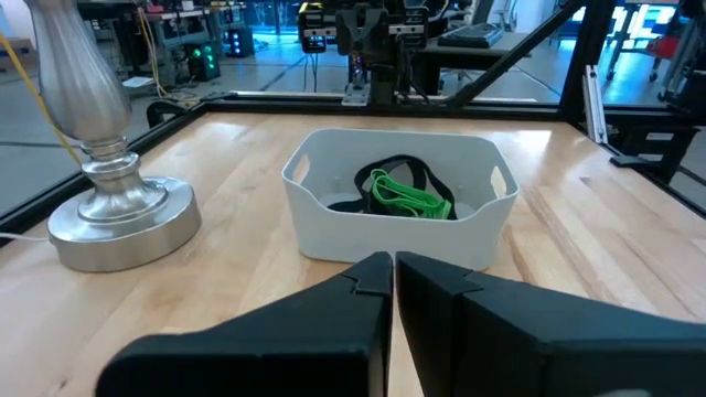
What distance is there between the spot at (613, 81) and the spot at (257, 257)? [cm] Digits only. 428.9
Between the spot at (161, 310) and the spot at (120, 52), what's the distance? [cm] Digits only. 431.2
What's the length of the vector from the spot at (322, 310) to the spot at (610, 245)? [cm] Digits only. 39.4
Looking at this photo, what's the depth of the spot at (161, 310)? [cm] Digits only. 28.1
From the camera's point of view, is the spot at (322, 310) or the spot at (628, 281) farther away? spot at (628, 281)
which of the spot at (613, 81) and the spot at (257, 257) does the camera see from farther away spot at (613, 81)
